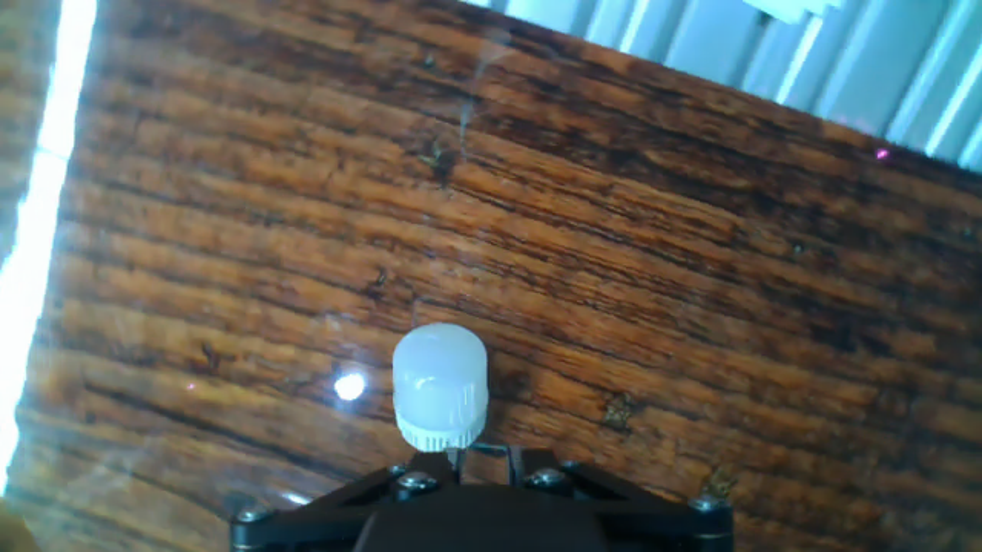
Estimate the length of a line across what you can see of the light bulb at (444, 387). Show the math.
Physical size ≈ 4.7 cm
Opposite edges: (393, 387), (487, 387)
Size in pixels = 487 - 393 = 94 px
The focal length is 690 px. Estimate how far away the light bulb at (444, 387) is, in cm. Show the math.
Depth = focal length · physical size / size in pixels = 690 · 4.7 / 94 = 34.5 cm
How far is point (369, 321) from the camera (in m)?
0.38
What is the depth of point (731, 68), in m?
0.34
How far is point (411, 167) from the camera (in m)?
0.35
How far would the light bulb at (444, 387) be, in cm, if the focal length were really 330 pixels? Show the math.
Depth = focal length · physical size / size in pixels = 330 · 4.7 / 94 = 16.5 cm
